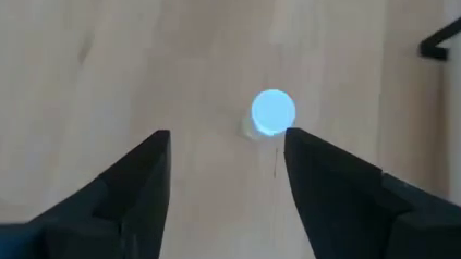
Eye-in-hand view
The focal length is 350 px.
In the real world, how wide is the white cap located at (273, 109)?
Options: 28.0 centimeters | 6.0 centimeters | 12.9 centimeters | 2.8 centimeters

2.8 centimeters

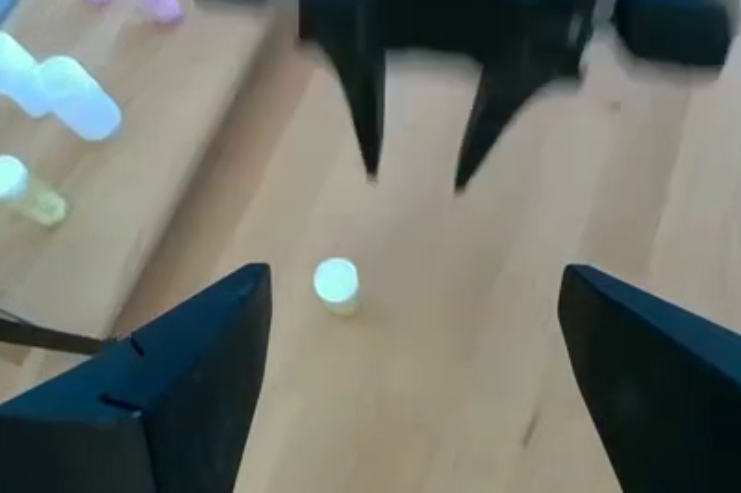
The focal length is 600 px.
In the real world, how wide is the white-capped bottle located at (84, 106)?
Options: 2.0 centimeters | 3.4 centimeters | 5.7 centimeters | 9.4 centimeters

3.4 centimeters

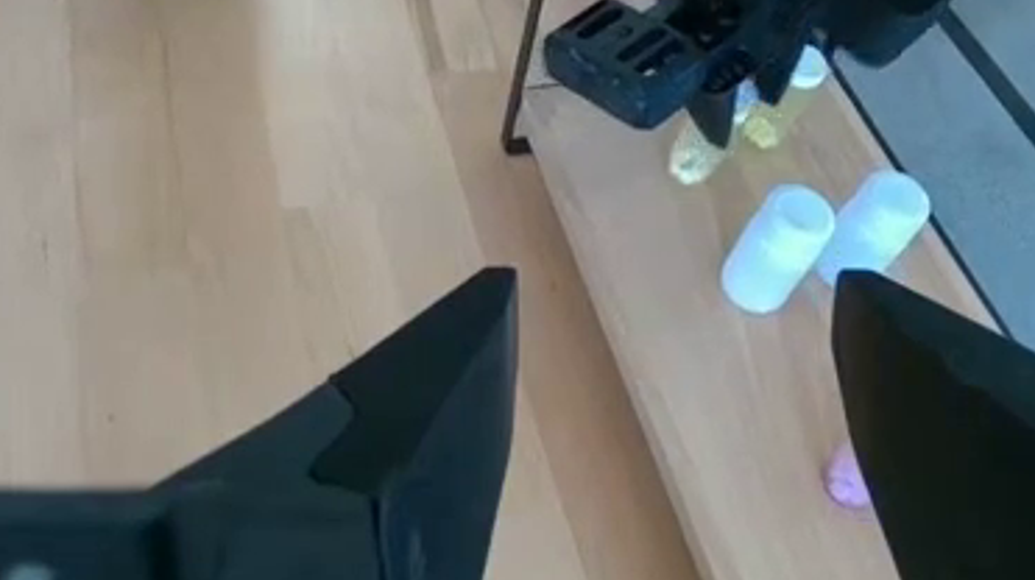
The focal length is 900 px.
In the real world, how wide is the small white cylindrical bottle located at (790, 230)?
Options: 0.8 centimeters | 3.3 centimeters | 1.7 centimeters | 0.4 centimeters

3.3 centimeters

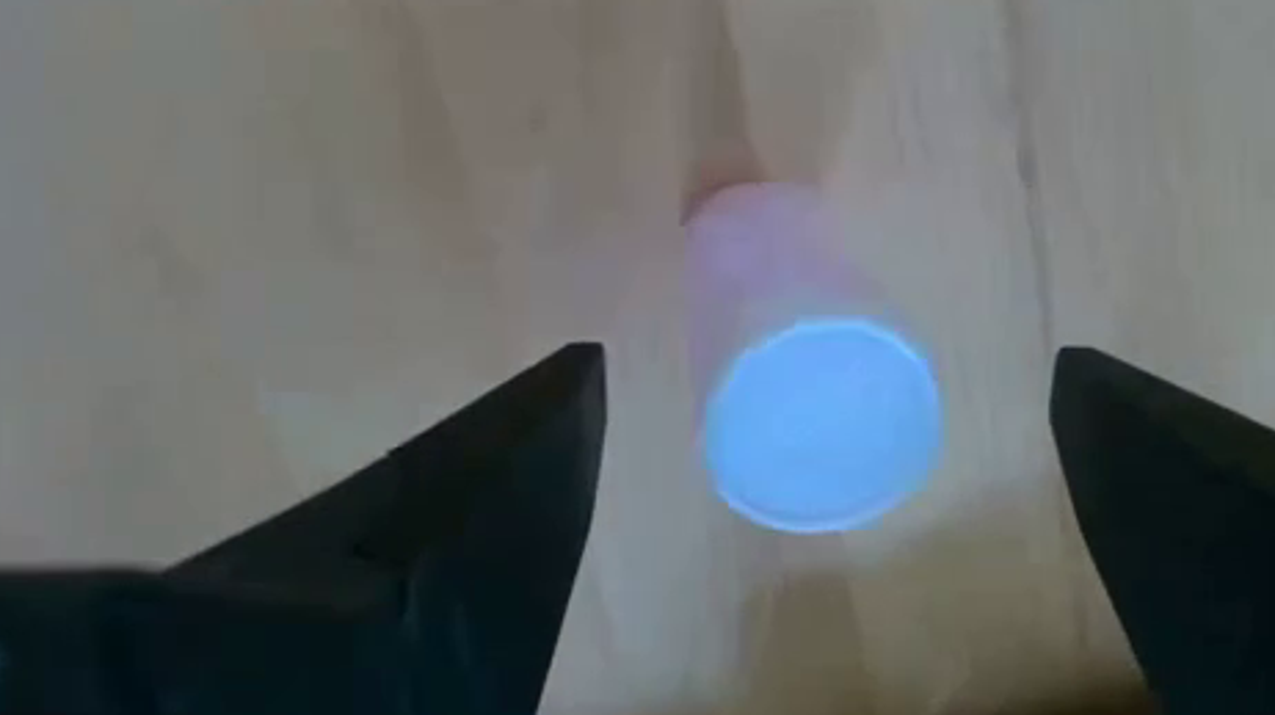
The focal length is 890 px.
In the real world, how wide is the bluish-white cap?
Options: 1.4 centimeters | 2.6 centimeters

2.6 centimeters

